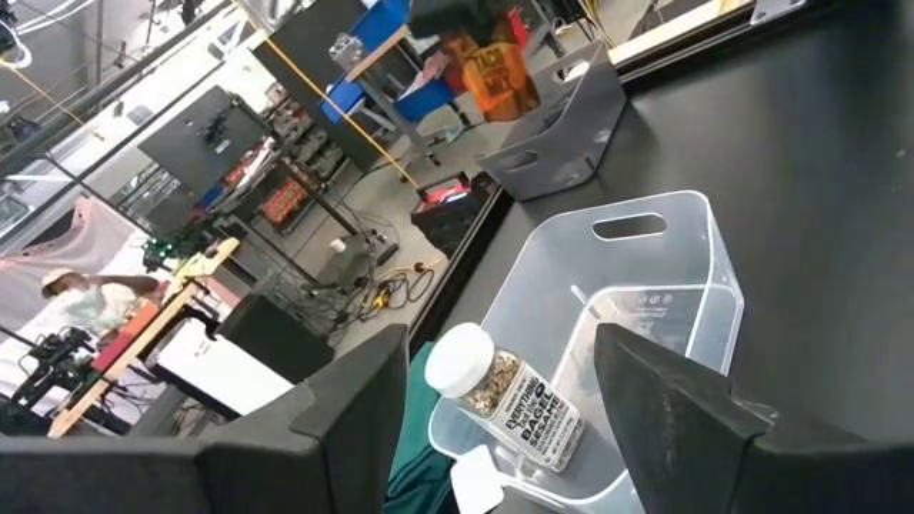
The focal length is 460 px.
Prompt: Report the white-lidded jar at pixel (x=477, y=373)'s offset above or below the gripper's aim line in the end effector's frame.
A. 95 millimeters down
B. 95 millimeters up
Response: A

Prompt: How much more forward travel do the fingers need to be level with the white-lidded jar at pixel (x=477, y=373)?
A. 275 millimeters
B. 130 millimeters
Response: B

